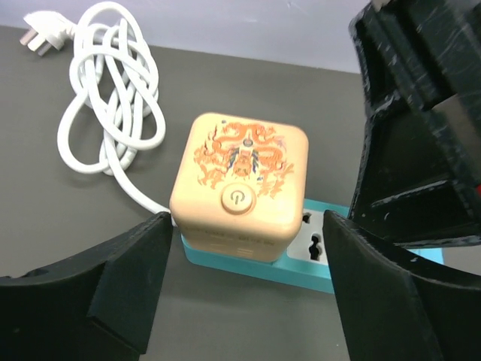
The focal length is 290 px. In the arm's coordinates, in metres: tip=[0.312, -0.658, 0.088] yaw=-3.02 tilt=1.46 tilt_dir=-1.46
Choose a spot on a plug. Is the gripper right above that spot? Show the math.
Plug: at (50, 28)
Where the gripper would land: (246, 218)
Gap right in the image ≈ -0.182 m
Gap up in the image ≈ 0.200 m
Image right, in the arm's axes = (cos(yaw), sin(yaw)) = (cos(-3.02), sin(-3.02)) = (-0.993, -0.121)
Image up, in the arm's axes = (-sin(yaw), cos(yaw)) = (0.121, -0.993)
Move = gap right × image right + gap up × image up = -0.182 × (-0.993, -0.121) + 0.200 × (0.121, -0.993) = (0.205, -0.177) m
Target = tip + move = (0.312, -0.658) + (0.205, -0.177) = (0.517, -0.835) m
Distance to move = √(0.205² + (-0.177)²) = 0.271 m
Lined up (within 0.02 m)? 0.271 ≥ 0.02, so no
